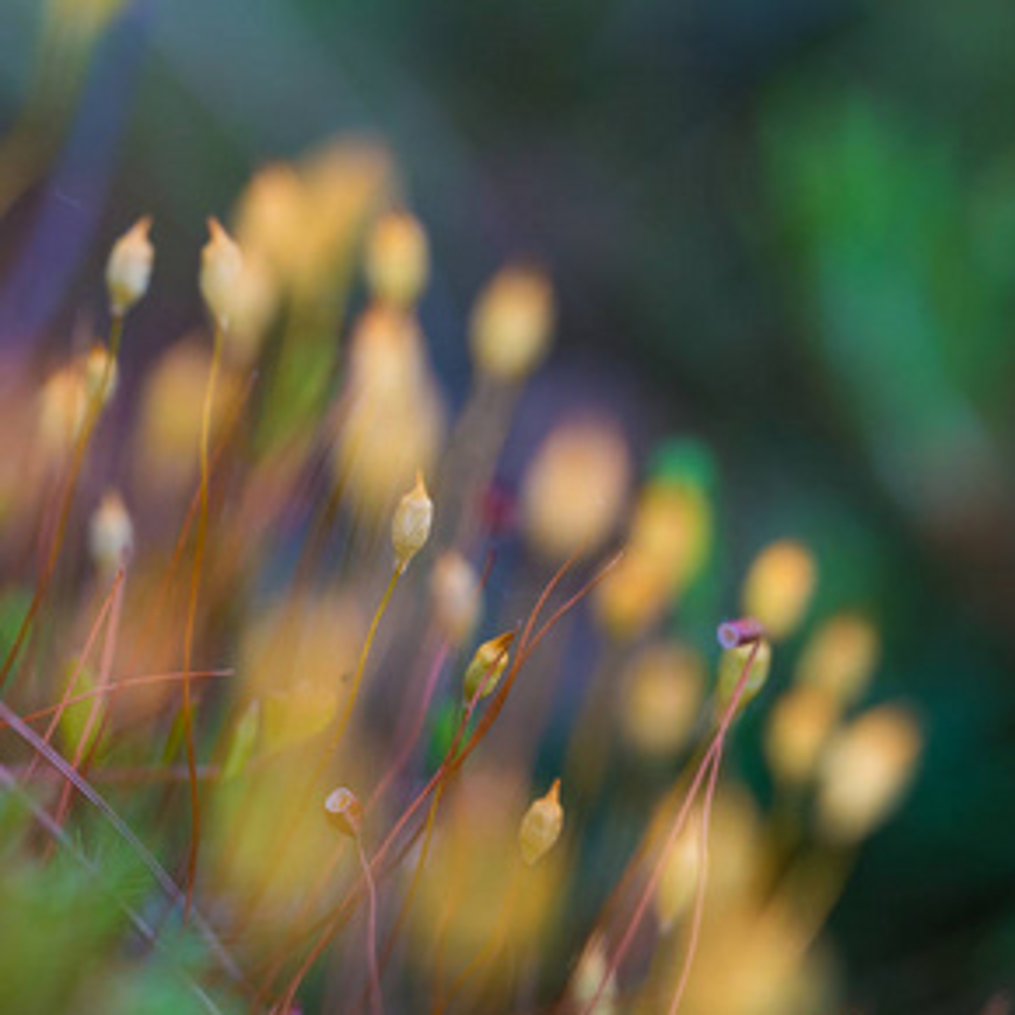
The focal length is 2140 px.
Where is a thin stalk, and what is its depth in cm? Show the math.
Position in the image: (194, 596)
Edge pixels: (187, 911), (222, 323)
Size in the image = sqrt((222 - 187)^2 + (911 - 323)^2) = 589 px
Physical size: about 2.8 cm
Distance from the camera = focal length * physical size / size in the image = 2140 * 2.8 / 589 = 10.2 cm
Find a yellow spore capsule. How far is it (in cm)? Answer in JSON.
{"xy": [131, 267], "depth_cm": 10.0}
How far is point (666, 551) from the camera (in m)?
0.116
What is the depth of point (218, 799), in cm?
10.8
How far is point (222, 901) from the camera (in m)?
0.107
